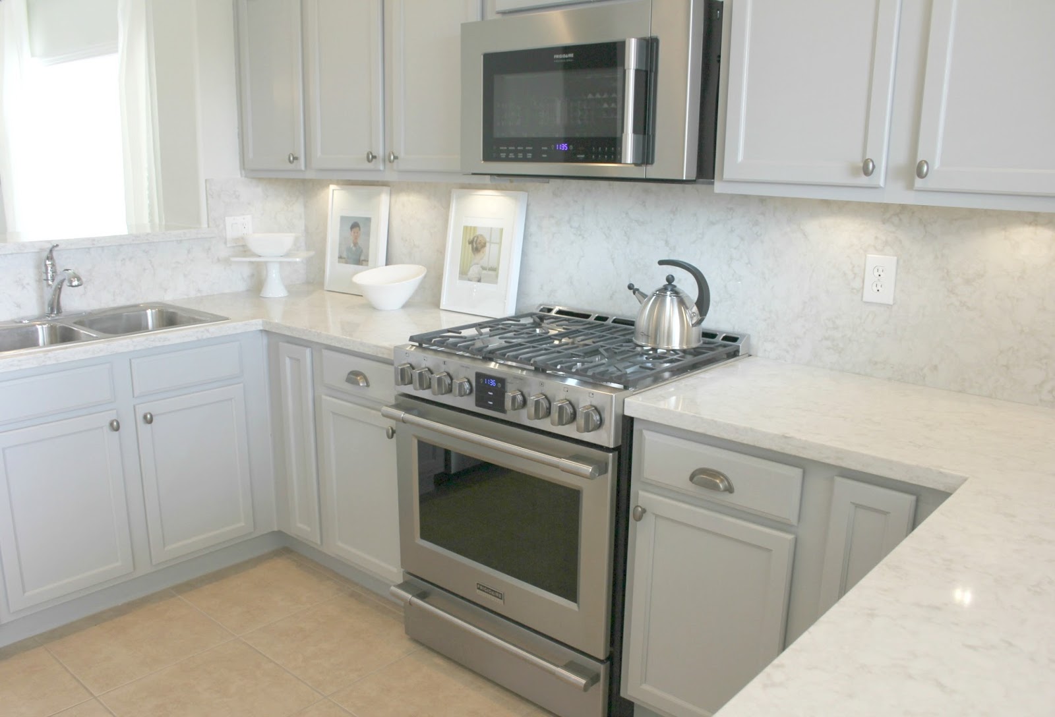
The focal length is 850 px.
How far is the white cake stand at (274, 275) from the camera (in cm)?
355.9
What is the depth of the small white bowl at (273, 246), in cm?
350.2
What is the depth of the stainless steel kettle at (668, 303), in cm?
241.0
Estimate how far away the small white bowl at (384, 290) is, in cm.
326.0
